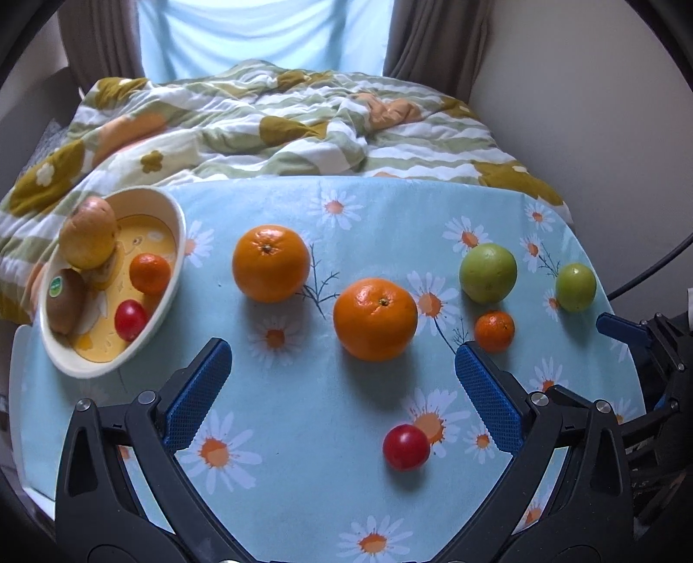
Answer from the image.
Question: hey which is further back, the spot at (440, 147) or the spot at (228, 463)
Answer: spot at (440, 147)

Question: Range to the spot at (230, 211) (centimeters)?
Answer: 25.1

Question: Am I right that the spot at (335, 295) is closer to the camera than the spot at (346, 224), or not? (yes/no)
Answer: yes

